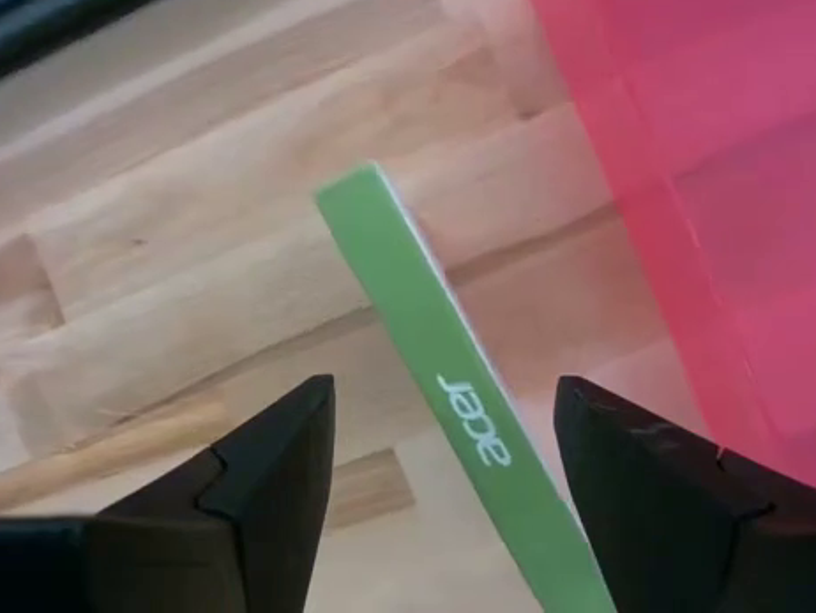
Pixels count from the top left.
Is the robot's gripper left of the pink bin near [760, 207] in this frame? Yes.
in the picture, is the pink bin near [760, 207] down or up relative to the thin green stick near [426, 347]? up
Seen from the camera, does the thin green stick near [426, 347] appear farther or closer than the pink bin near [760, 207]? closer
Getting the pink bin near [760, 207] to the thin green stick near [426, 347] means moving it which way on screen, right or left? left
